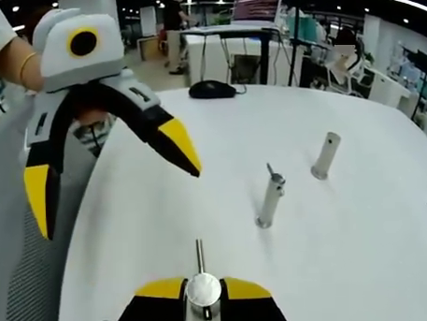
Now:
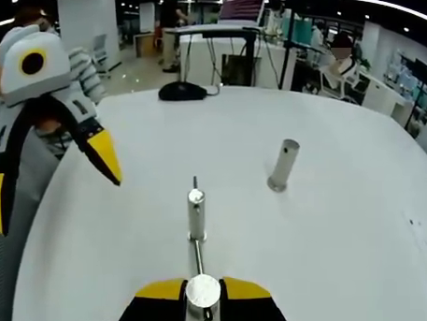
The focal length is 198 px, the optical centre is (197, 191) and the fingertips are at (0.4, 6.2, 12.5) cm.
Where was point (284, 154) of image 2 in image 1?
[328, 145]
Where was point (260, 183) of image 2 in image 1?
[305, 172]
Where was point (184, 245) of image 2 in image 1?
[251, 232]
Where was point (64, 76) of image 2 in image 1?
[118, 61]
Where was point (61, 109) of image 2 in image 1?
[113, 96]
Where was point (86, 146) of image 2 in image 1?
[155, 135]
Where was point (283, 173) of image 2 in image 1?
[326, 163]
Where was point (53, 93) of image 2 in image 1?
[102, 80]
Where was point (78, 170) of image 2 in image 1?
[117, 167]
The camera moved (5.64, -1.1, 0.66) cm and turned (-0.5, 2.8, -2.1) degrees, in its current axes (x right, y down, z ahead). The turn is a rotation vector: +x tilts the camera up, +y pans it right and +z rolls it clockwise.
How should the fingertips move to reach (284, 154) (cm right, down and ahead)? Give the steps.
Match in image 1: (328, 145)
Lens distortion: too large to triangulate
Depth by eye ≈ 19.5 cm
Right of the camera ≈ 9.3 cm
Down from the camera ≈ -4.0 cm
Offset = (right, down, depth) - fingertips = (9.3, -4.0, 19.5) - (0.4, 6.2, 12.5) = (8.9, -10.2, 7.0) cm
Between the fingers? no
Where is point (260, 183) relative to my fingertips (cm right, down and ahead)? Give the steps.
Match in image 1: (305, 172)
Lens distortion: too large to triangulate
Depth by eye ≈ 23.9 cm
Right of the camera ≈ 7.8 cm
Down from the camera ≈ -1.0 cm
Offset = (right, down, depth) - fingertips = (7.8, -1.0, 23.9) - (0.4, 6.2, 12.5) = (7.4, -7.2, 11.4) cm
Between the fingers? no
